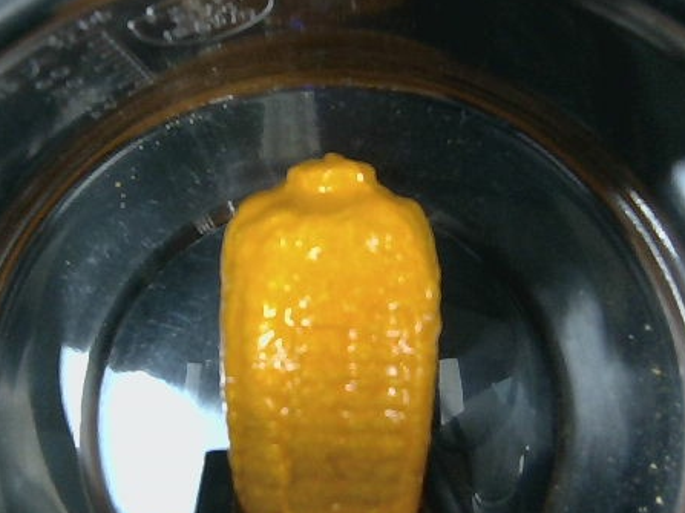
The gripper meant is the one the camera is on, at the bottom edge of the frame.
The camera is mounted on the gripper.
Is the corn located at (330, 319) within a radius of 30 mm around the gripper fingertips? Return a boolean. false
